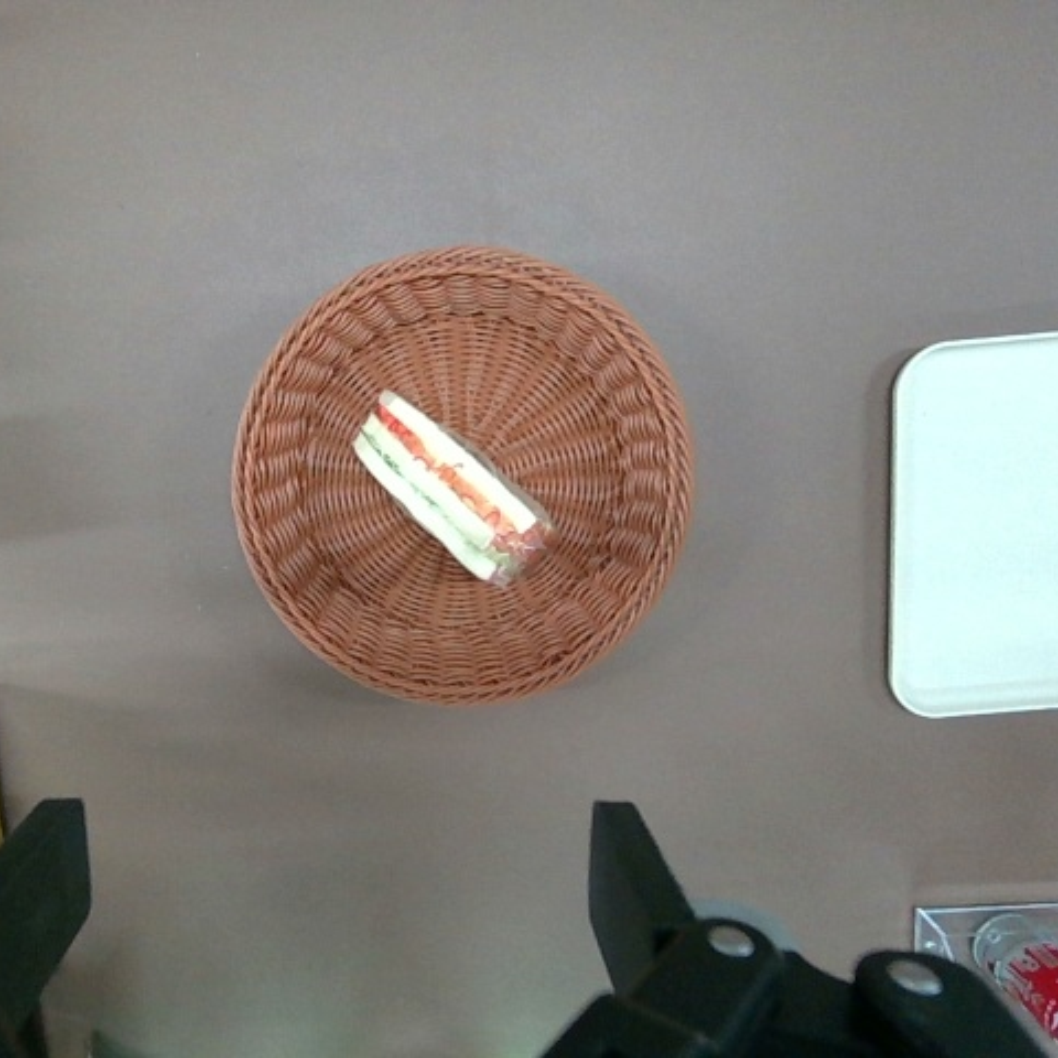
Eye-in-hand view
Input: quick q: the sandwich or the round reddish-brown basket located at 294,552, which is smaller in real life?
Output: sandwich
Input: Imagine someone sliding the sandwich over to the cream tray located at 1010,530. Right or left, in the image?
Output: right
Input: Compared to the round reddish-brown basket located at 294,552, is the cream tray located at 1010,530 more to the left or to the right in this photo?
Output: right
